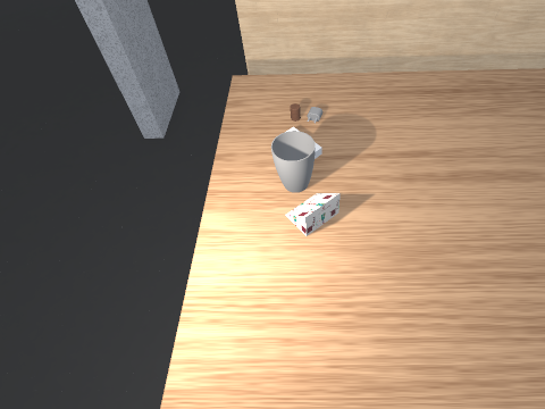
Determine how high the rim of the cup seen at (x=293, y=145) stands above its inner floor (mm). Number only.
120
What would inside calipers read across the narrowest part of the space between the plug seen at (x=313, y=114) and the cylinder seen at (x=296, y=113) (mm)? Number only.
20
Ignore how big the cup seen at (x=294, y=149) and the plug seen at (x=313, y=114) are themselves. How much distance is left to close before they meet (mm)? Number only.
170
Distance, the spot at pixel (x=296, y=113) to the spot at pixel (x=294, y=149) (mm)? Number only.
187
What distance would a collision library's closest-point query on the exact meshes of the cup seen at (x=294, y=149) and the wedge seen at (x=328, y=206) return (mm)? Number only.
25
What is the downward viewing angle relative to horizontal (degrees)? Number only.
52
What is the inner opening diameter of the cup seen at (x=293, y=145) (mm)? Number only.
89
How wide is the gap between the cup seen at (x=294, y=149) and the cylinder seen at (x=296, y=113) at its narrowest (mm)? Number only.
182
